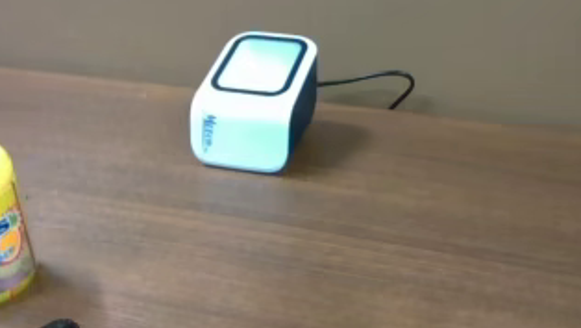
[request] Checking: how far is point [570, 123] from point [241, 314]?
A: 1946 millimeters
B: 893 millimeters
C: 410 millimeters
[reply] C
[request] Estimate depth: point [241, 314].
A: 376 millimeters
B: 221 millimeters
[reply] A
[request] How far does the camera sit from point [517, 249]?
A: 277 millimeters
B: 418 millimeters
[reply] B
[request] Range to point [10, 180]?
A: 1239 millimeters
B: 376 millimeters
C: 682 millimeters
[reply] B
